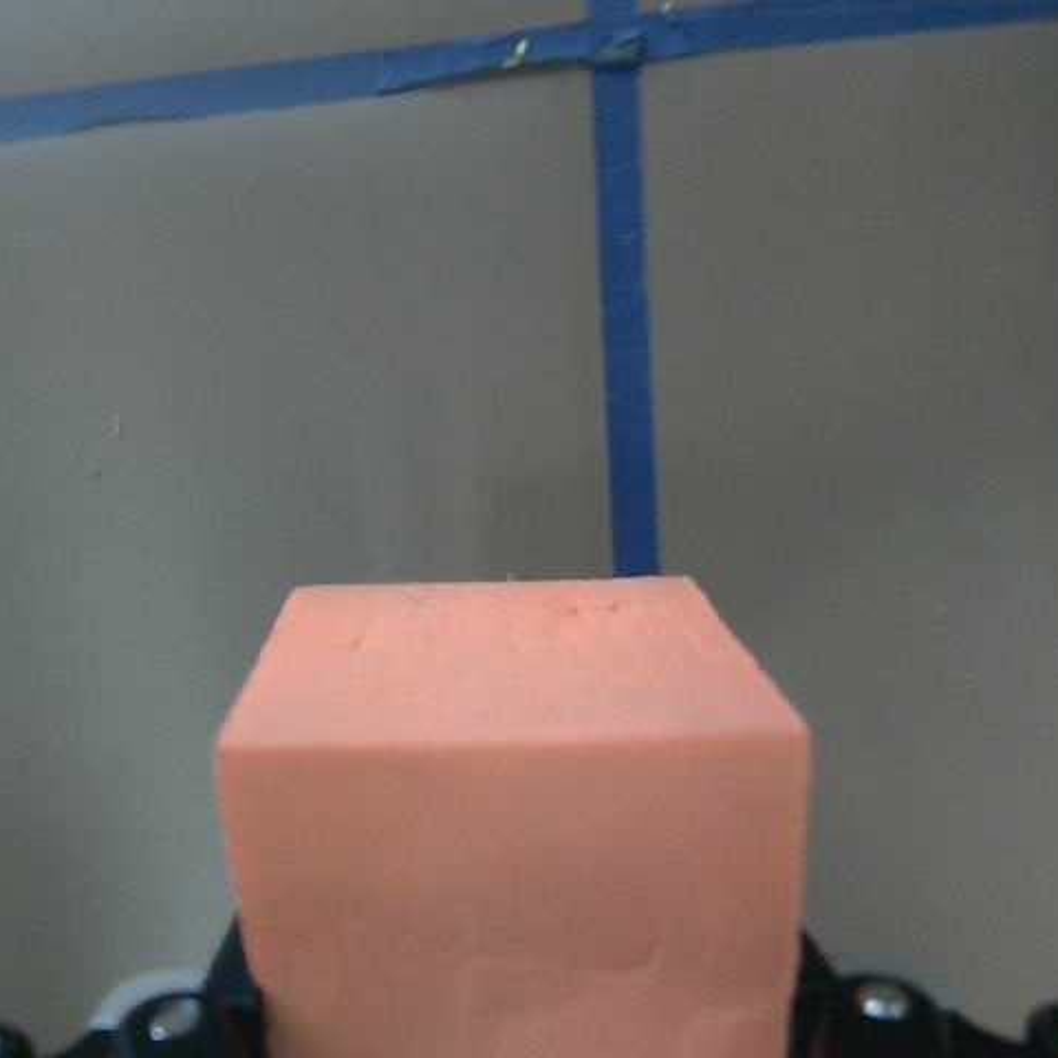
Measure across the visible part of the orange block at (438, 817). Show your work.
Real span ≈ 5.8 cm
Endpoints: (223, 817), (805, 817)
Apparent span = 805 - 223 = 582 px
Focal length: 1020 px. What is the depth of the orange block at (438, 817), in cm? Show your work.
Depth = focal length · real span / apparent span = 1020 · 5.8 / 582 = 10.2 cm
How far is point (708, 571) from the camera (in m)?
0.224
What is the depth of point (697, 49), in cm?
21.3
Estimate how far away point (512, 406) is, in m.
0.227
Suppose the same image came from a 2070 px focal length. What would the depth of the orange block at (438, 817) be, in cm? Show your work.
Depth = focal length · real span / apparent span = 2070 · 5.8 / 582 = 20.6 cm
